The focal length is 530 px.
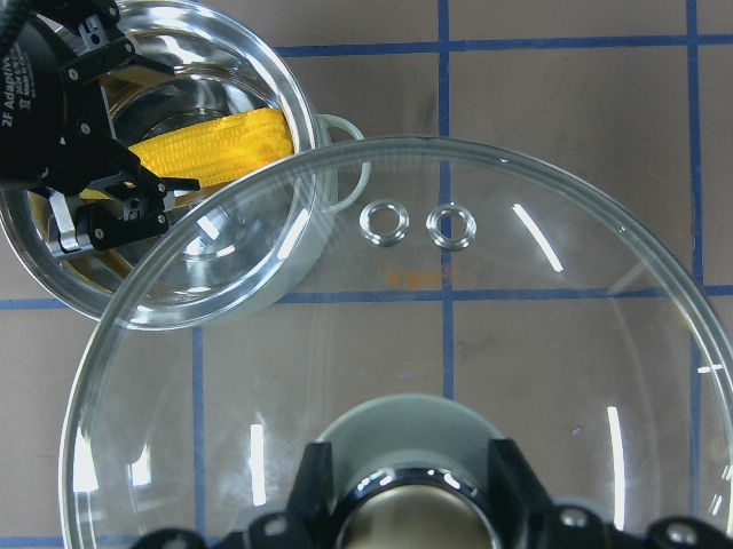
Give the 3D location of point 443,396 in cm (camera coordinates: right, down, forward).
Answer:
(6.7, 12.0, 50.8)

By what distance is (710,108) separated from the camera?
494 mm

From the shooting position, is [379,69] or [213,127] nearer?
[213,127]

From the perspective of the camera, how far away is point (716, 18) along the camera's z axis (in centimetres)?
49.1

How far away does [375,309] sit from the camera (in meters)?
0.504

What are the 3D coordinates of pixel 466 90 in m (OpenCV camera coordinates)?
(0.088, -0.171, 0.501)

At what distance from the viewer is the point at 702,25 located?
49.1 centimetres

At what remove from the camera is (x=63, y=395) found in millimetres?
520

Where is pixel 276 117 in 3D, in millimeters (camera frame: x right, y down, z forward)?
(-75, -120, 412)

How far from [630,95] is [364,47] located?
0.254 meters

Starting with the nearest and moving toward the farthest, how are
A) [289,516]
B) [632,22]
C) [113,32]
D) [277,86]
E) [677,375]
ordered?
[289,516] < [113,32] < [277,86] < [677,375] < [632,22]

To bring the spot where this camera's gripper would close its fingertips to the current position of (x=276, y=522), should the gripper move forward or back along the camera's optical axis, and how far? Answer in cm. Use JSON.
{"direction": "back", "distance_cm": 5.0}

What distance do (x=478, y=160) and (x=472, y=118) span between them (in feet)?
1.088

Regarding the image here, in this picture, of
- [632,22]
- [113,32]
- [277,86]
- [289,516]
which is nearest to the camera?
[289,516]

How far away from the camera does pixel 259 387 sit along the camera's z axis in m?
0.427

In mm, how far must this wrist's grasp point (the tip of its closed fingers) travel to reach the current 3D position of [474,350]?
358

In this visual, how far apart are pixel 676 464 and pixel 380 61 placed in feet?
1.446

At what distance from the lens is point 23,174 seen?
229 mm

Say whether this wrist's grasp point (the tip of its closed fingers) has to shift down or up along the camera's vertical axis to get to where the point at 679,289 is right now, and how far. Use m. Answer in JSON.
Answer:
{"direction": "up", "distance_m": 0.053}

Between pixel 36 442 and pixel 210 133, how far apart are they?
36.3cm

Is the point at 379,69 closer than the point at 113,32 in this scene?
No

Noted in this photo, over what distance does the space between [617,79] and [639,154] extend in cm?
7.4

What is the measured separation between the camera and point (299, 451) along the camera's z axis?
0.392m

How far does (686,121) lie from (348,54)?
0.324m

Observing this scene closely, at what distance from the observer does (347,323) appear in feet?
1.610

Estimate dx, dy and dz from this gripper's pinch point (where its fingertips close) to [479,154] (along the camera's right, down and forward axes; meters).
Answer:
(0.027, -0.102, 0.032)

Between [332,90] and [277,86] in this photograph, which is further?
[332,90]
